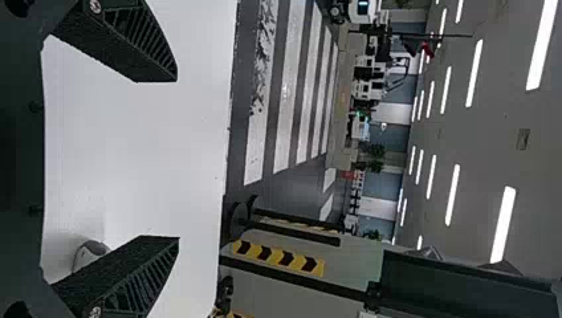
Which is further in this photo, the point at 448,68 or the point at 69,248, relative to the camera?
the point at 448,68

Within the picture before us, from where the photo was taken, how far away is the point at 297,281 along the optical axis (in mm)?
1456

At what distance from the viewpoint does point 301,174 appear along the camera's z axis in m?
4.53

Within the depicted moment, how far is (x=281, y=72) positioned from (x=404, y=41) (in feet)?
13.31

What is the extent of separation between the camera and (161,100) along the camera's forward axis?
41.5 centimetres

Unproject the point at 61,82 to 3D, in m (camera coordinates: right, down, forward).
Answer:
(-0.223, -0.075, 0.284)

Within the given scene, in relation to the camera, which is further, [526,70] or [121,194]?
[526,70]

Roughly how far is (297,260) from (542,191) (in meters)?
2.54

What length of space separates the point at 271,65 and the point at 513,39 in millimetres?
3675

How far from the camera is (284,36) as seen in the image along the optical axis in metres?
2.96

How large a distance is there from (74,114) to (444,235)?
676.5 cm

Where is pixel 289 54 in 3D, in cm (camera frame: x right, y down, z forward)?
(4.5, -114.2, 319.0)

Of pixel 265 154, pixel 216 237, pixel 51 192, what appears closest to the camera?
pixel 51 192

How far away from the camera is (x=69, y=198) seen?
30.7 centimetres

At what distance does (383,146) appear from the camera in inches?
500.95

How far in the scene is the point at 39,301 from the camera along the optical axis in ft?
0.35

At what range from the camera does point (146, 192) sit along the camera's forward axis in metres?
0.41

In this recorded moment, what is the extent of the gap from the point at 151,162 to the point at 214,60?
0.23 m

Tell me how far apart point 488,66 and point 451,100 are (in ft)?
7.60

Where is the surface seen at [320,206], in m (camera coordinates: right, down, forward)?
(0.803, 1.125, 6.707)

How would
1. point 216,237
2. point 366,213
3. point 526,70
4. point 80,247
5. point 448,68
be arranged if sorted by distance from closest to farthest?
point 80,247 → point 216,237 → point 526,70 → point 448,68 → point 366,213

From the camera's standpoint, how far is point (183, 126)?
472 mm

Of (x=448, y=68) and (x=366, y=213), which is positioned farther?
(x=366, y=213)
